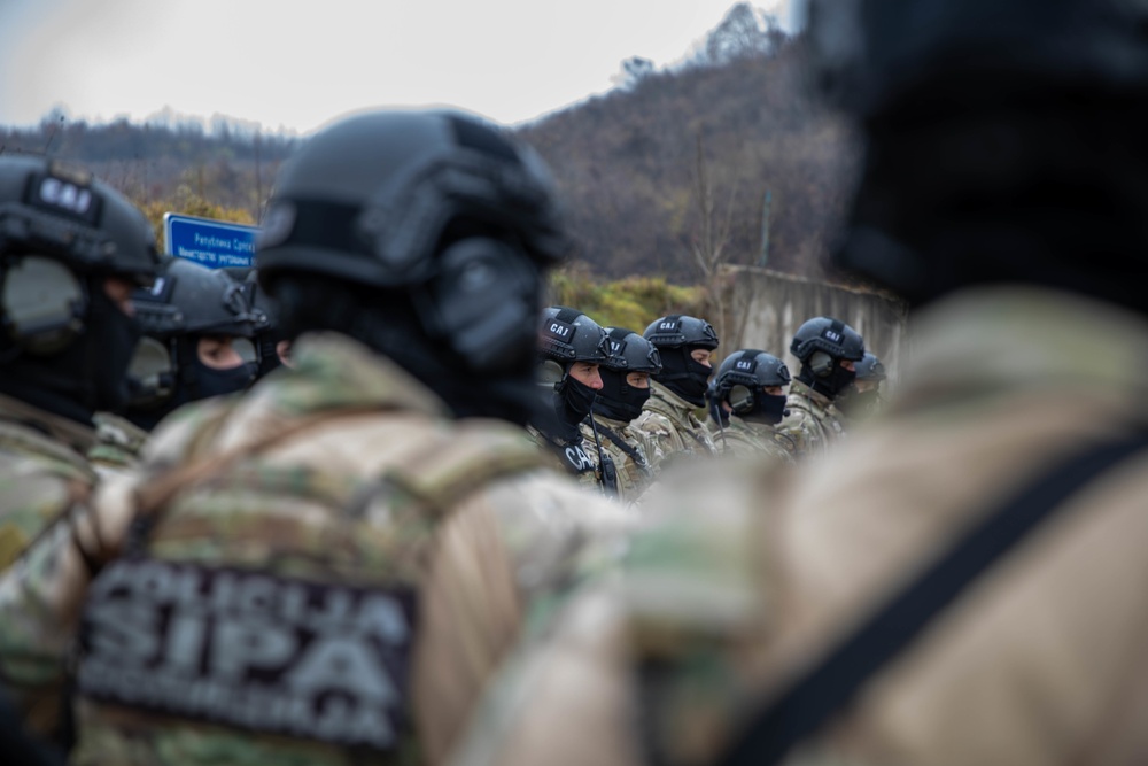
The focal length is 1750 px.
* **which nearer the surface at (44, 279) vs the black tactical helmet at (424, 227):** the black tactical helmet at (424, 227)
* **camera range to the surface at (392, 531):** 150 cm
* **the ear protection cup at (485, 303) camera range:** 161 cm
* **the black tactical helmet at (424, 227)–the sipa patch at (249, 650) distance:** 41 cm
